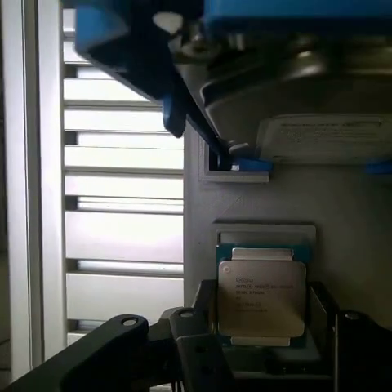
7 centimetres wide hole, the cpu at (261, 297) pass or not
True or false?
True

What is the distance between the camera and the cpu at (261, 297)?
Approx. 13.8 centimetres

